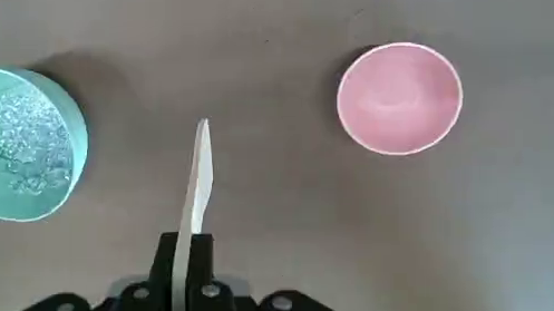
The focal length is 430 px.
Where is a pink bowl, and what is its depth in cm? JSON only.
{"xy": [401, 89], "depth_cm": 47.1}
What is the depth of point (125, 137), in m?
0.59
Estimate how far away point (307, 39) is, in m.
0.50
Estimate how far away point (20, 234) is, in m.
0.68
